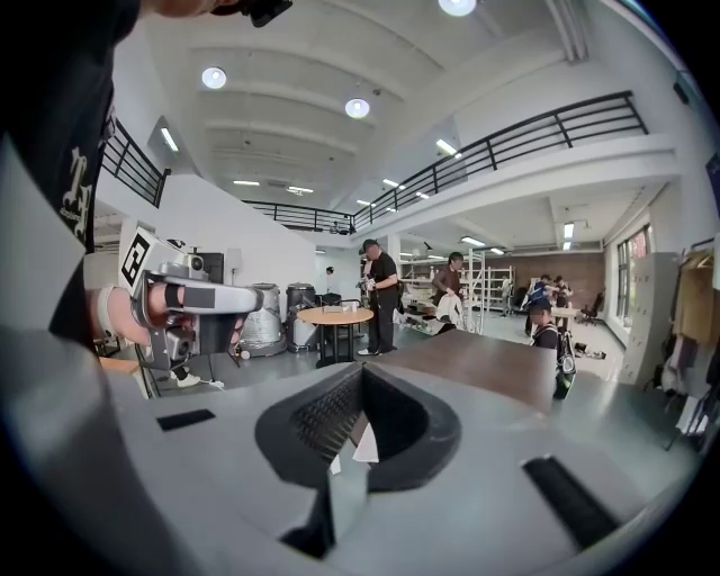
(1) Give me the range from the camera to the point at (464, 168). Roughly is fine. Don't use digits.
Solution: Two hundred sixty-one centimetres
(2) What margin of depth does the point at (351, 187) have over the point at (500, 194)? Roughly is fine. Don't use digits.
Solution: Three hundred seventy-six centimetres
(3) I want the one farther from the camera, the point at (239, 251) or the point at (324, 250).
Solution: The point at (324, 250)
